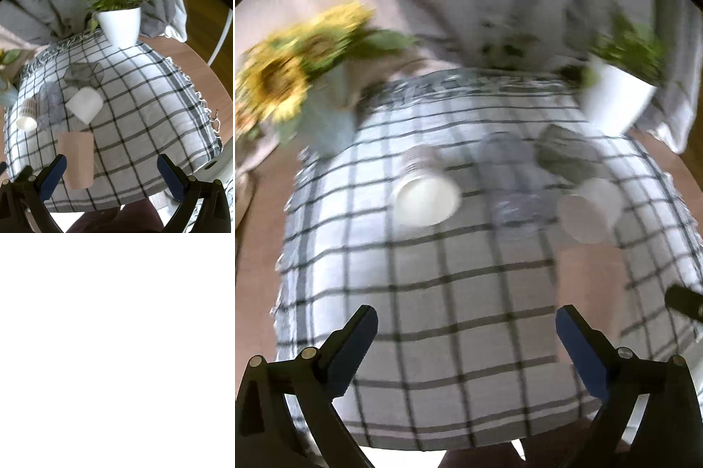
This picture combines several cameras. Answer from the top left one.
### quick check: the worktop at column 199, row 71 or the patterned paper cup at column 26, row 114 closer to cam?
The patterned paper cup.

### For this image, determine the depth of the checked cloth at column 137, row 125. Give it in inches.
9.4in.

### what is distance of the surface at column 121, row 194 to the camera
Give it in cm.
19.0cm.

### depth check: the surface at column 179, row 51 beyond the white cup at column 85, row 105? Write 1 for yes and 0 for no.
1

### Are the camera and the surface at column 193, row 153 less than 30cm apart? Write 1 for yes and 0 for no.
1

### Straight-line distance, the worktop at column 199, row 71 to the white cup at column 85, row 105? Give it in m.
0.375m.

